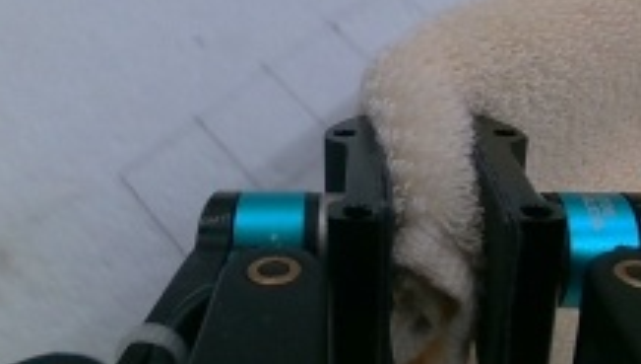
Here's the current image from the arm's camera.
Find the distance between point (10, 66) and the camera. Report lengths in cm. I'd say 13.9 cm.
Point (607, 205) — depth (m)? Maybe 0.082 m.
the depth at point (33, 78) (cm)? Approximately 13.8 cm.
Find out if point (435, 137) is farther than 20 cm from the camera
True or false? False.
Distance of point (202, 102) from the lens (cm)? Maybe 13.8 cm.
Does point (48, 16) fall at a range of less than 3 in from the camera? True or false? False.
